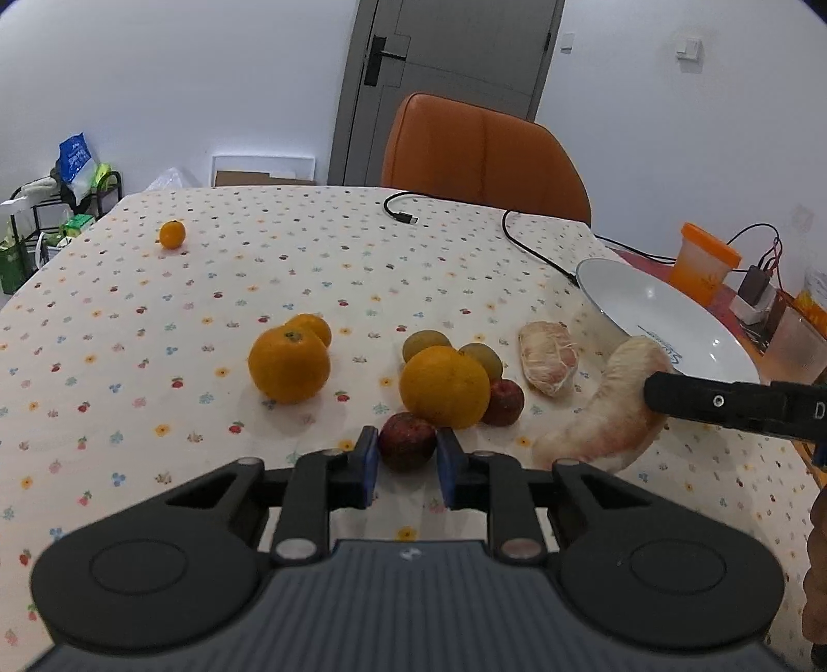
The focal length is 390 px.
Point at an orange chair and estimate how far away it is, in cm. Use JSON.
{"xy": [480, 155], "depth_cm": 63.0}
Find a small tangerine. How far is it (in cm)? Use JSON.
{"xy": [171, 233], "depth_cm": 26.5}
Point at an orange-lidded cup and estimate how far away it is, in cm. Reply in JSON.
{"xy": [705, 263], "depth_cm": 38.6}
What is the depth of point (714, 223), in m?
0.72
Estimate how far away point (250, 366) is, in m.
0.16
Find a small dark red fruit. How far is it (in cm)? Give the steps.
Pixel: (407, 439)
Edge pixels: (392, 471), (419, 419)
Size in the image = √((419 − 392)² + (471 − 419)²) = 59 px
Physical size ≈ 2.5 cm
Distance from the camera = focal length × physical size ÷ size in the image = 390 × 2.5 ÷ 59 = 16.5 cm
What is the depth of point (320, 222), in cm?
36.2
